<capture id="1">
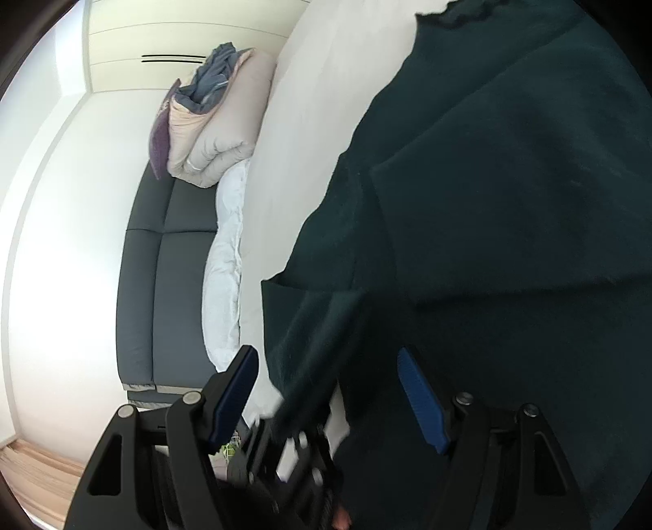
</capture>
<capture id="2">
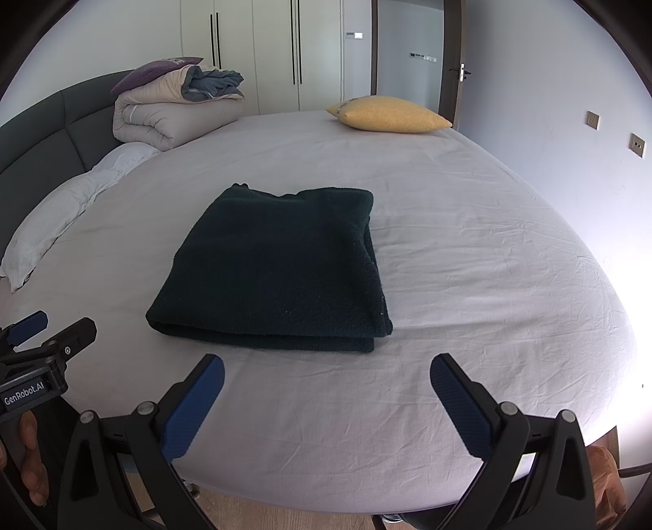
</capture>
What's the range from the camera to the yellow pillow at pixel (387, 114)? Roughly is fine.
approx. 743 mm
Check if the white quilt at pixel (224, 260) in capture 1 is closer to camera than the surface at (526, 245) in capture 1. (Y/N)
N
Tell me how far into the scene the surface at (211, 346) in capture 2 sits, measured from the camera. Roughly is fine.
approx. 215 mm
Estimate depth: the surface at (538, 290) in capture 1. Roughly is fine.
approx. 79 mm
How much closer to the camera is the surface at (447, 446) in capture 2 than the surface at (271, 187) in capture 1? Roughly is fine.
380 mm
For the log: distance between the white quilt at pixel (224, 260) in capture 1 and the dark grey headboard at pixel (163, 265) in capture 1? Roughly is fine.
approx. 539 mm
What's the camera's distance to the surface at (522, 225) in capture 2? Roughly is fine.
approx. 356 mm
